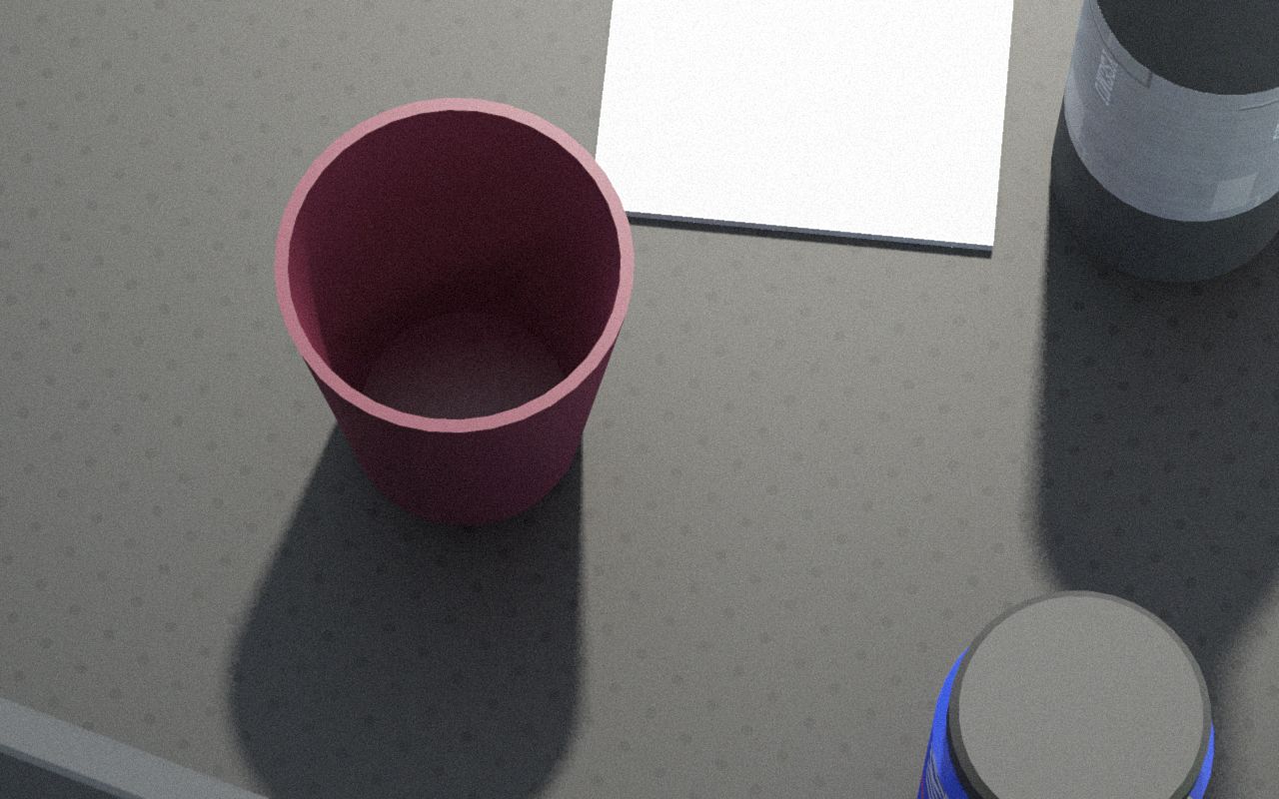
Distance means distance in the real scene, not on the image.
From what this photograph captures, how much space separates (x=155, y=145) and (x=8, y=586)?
0.118m

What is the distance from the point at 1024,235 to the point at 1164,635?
167 millimetres

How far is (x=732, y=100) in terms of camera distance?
4.173 ft

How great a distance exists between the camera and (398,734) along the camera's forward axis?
1.220 metres

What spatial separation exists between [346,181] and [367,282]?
4.8 cm

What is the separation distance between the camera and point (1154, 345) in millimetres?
1254

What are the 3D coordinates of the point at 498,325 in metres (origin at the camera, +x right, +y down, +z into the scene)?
(-0.034, -0.018, 1.251)

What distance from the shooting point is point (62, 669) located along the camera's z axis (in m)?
1.225

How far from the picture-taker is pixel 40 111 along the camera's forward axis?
4.179ft

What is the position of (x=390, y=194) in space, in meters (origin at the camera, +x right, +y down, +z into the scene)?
(-0.057, -0.047, 1.192)

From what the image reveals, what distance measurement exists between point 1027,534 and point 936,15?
13.6cm

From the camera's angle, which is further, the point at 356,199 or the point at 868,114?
the point at 868,114

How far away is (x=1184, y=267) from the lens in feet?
4.103

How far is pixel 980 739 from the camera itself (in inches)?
43.99

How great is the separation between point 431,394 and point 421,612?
0.178 ft

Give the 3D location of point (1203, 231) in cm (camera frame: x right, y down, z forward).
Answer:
(13.4, -4.0, 122.9)

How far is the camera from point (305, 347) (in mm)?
1146

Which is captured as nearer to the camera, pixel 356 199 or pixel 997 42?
pixel 356 199

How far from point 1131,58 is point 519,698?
8.38 inches

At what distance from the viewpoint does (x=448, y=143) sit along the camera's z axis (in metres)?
1.179
